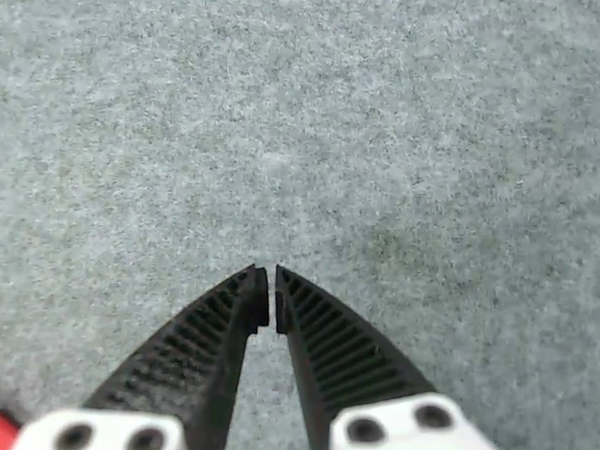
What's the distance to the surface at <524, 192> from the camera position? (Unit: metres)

0.164 metres

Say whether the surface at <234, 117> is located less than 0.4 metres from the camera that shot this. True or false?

True

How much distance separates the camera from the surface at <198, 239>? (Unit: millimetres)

176 millimetres

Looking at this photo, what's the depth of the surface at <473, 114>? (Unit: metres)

0.172 metres

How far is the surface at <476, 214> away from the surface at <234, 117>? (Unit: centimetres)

10.4 centimetres

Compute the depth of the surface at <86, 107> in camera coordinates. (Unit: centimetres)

19.5 centimetres

